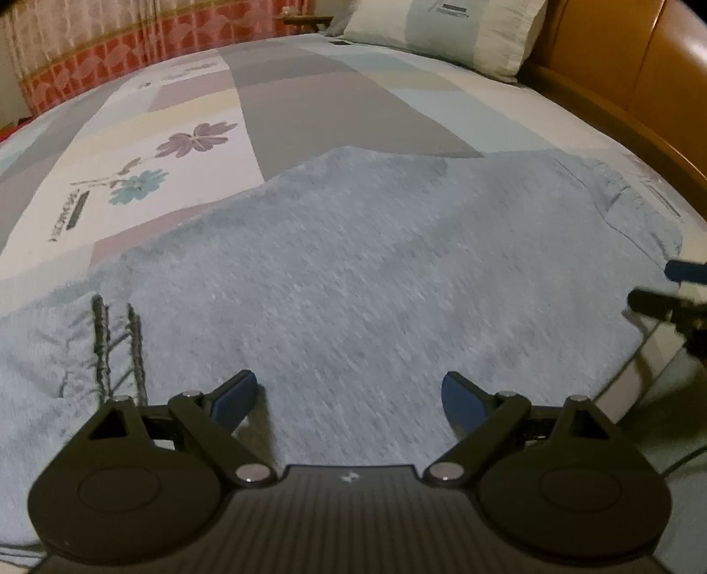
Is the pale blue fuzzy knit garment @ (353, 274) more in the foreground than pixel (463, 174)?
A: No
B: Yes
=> B
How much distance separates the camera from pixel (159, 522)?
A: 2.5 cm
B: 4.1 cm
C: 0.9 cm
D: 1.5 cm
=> B
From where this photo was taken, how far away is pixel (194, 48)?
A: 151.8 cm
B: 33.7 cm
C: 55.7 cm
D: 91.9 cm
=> A
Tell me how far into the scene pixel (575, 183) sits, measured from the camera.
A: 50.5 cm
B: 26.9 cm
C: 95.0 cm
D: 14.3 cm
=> B
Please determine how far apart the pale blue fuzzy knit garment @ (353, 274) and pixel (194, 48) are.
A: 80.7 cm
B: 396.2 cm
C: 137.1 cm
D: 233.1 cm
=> D
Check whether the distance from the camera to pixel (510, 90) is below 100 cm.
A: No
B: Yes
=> B
